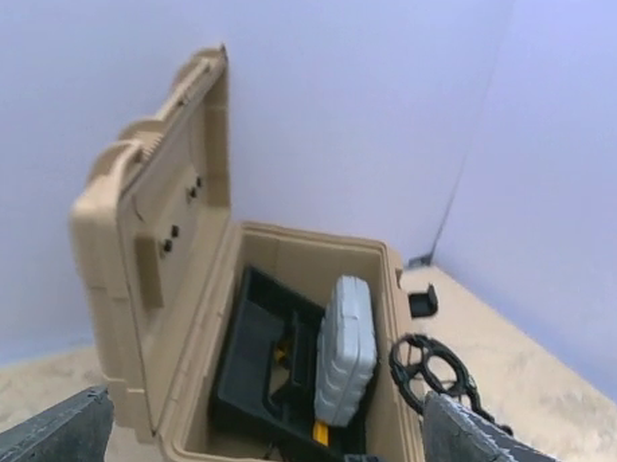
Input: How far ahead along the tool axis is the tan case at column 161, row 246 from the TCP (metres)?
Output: 0.319 metres
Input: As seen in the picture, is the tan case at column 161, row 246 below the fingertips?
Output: no
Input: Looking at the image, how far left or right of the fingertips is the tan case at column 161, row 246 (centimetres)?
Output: left 11.8 centimetres
